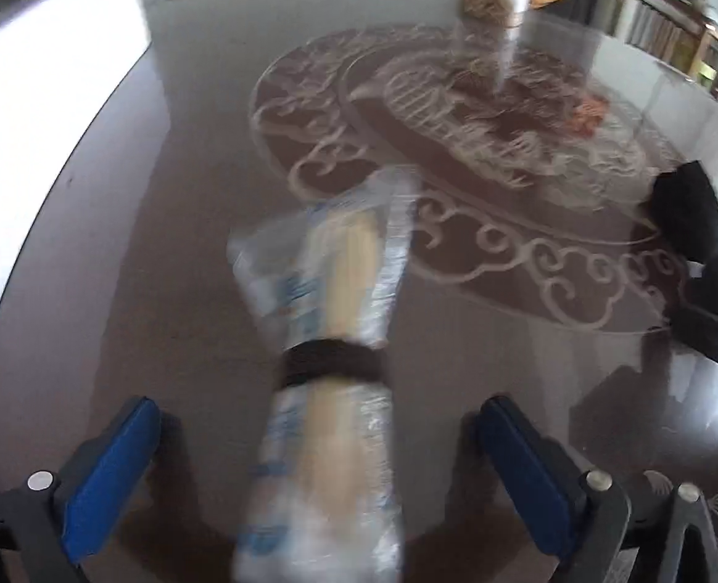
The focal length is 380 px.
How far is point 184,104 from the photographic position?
0.199 m

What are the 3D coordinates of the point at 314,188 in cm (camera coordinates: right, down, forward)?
(-1.9, -4.5, 16.2)

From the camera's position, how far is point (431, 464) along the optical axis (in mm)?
107

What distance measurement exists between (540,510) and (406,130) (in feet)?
0.600

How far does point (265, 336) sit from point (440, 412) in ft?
0.206

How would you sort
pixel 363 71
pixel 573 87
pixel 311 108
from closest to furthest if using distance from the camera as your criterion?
pixel 311 108 → pixel 363 71 → pixel 573 87

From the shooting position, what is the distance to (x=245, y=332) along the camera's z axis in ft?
0.409

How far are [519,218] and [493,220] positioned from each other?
0.050 ft

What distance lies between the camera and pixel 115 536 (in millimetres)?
83

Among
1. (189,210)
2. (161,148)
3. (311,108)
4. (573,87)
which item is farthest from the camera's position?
(573,87)

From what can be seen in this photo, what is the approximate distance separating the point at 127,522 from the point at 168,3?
1.874 feet

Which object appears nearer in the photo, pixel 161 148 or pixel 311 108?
pixel 161 148

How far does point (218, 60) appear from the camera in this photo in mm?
236

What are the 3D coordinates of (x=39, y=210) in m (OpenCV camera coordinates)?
(-0.167, -0.044, 0.145)

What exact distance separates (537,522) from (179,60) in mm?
345

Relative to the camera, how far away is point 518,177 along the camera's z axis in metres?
0.179

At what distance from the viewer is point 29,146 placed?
129mm

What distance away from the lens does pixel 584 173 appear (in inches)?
7.50

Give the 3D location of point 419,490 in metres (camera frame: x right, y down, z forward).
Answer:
(0.019, 0.059, 0.102)

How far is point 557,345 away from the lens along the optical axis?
13.1 centimetres

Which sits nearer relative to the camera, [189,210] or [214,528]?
[214,528]

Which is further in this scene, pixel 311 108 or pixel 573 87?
pixel 573 87

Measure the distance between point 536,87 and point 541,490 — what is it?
28.6cm
